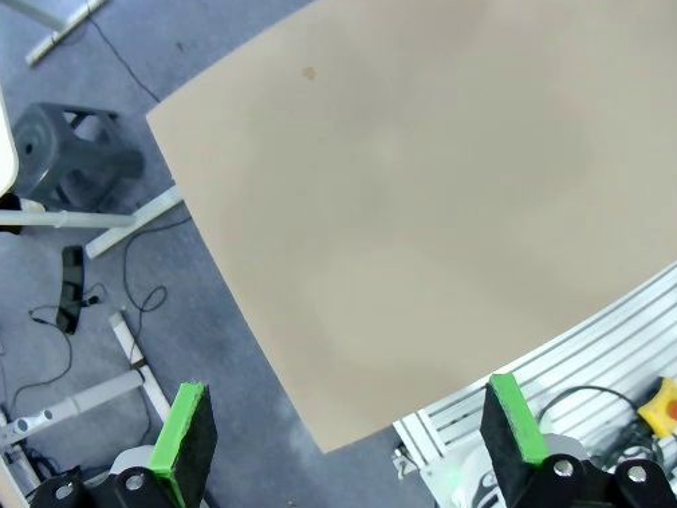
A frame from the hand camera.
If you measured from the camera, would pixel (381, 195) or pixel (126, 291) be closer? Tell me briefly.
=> The nearer to the camera, of pixel (381, 195) and pixel (126, 291), is pixel (381, 195).
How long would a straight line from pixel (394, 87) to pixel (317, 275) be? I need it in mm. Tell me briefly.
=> The actual distance between pixel (394, 87) and pixel (317, 275) is close to 284 mm.
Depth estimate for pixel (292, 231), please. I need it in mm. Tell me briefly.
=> Measured from the camera, pixel (292, 231) is 680 mm away.
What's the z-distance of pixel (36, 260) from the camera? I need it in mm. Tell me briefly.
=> Pixel (36, 260) appears at a camera distance of 1823 mm.
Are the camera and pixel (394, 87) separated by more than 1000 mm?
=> no
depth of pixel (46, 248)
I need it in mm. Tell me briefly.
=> From the lens, pixel (46, 248) is about 1810 mm away.
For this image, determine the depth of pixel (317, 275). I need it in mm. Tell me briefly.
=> Seen from the camera, pixel (317, 275) lies at a depth of 675 mm.
